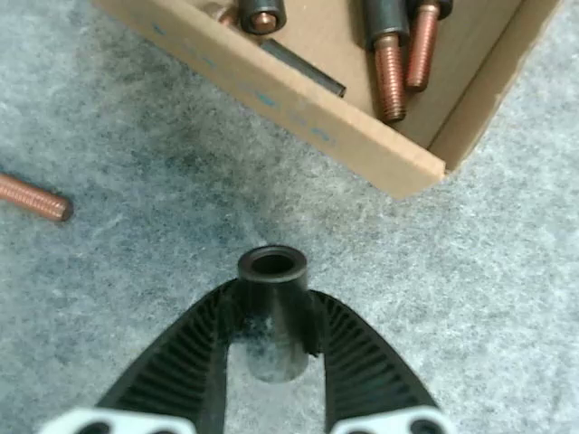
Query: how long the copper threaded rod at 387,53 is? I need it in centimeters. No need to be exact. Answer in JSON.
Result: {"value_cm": 3}
